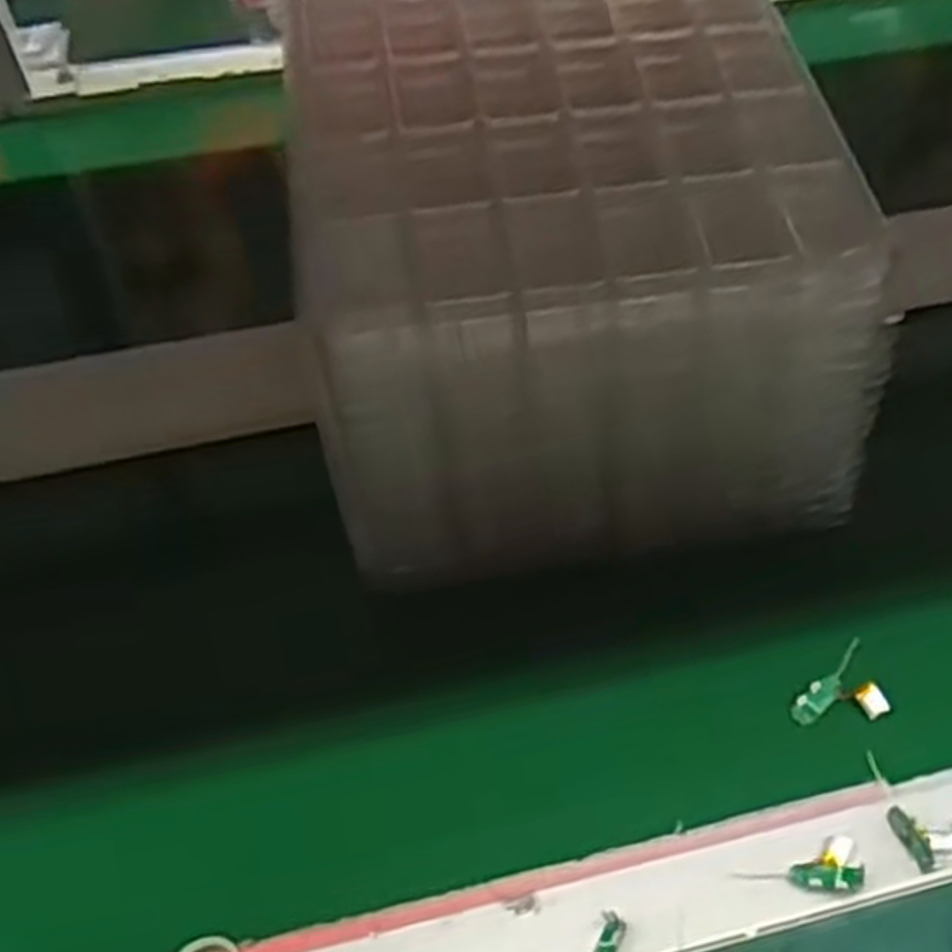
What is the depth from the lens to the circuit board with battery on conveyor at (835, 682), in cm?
51.5
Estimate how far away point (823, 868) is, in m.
0.448
